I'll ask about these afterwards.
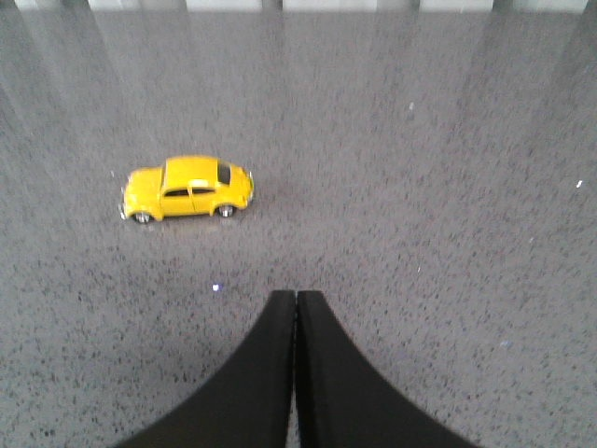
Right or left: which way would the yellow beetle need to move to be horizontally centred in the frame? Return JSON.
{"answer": "right"}
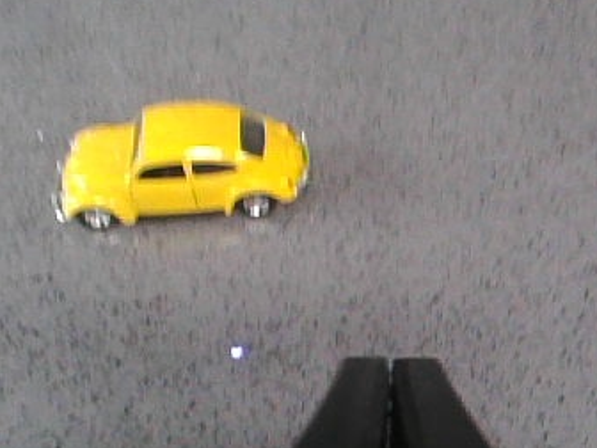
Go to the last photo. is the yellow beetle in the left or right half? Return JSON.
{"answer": "left"}
